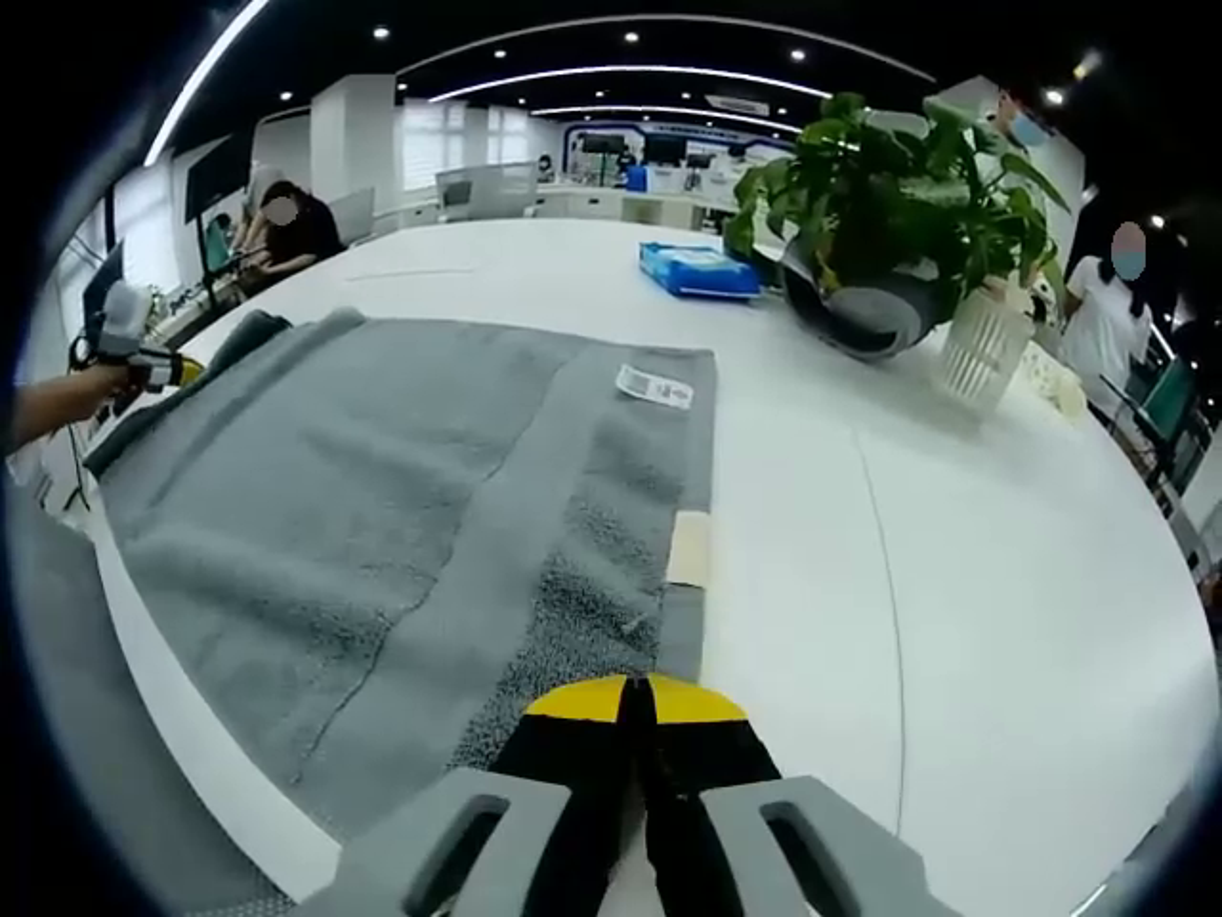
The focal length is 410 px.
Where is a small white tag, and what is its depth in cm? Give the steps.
Location: (646, 386)
Edges: (617, 376), (692, 400)
Size in the image = sqrt((692 - 617)^2 + (400 - 376)^2) = 79 px
Real size ≈ 5.0 cm
Depth = focal length * real size / size in the image = 410 * 5.0 / 79 = 25.9 cm
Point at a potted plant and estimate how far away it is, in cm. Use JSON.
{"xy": [898, 224], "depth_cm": 20.9}
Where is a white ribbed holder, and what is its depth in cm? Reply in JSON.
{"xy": [965, 373], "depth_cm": 27.1}
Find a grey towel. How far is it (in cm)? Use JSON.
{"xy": [396, 530], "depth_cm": 15.0}
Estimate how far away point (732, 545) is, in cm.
16.5
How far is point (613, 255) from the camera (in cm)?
55.5
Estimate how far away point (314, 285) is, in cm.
52.7
